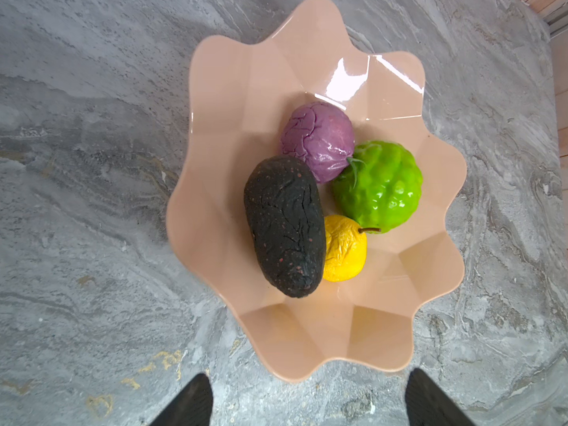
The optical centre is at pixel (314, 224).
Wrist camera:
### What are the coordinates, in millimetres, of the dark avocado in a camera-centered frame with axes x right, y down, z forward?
(-16, -17, 167)

